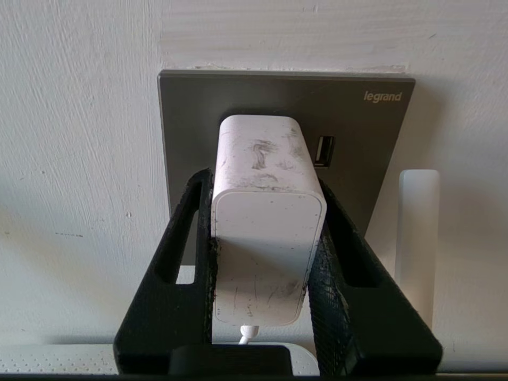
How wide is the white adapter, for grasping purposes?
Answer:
0.031 meters
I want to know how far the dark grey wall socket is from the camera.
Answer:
0.131 meters
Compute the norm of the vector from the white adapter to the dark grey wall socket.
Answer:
0.062 meters
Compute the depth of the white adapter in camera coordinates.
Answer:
0.094 meters
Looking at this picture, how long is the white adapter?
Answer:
0.074 meters
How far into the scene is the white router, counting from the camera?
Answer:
0.201 meters
